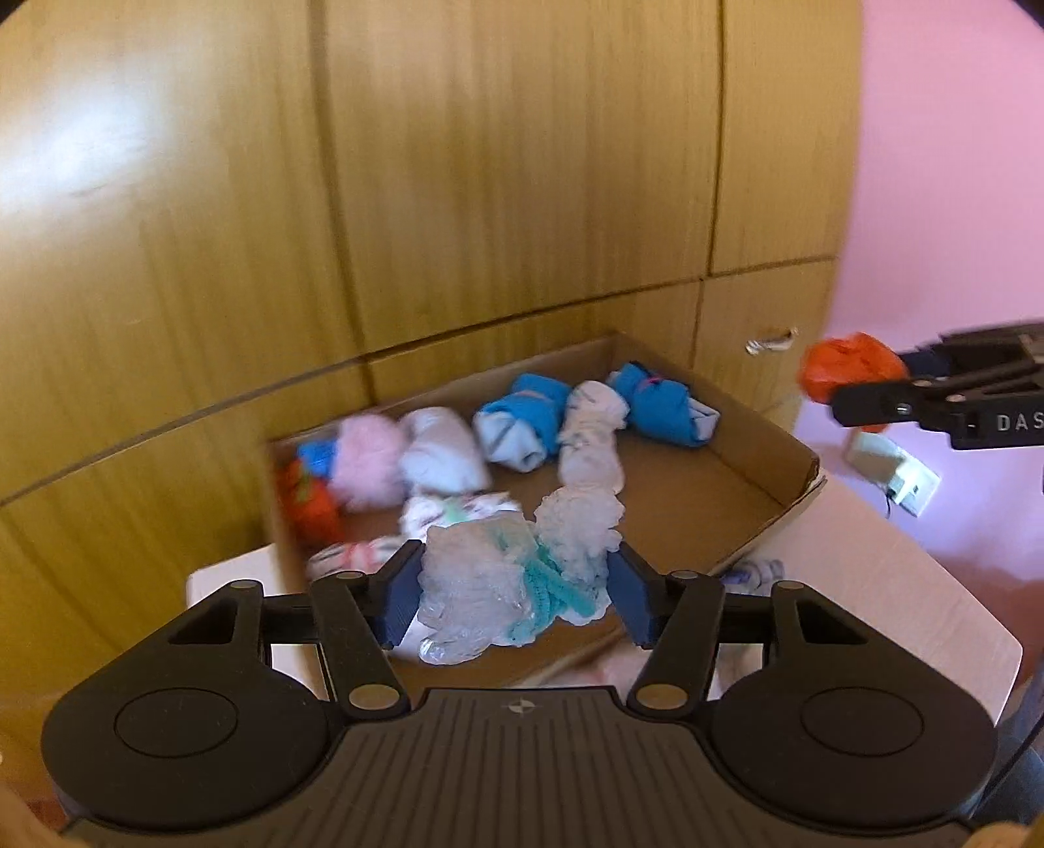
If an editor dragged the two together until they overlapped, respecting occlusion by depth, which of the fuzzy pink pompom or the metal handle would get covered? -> The metal handle.
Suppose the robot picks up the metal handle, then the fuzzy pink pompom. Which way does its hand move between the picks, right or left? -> Left.
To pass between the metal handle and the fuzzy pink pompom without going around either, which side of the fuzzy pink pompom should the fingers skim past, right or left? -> Right.
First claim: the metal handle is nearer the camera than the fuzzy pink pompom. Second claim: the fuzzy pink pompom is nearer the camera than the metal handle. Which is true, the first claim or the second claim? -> The second claim.
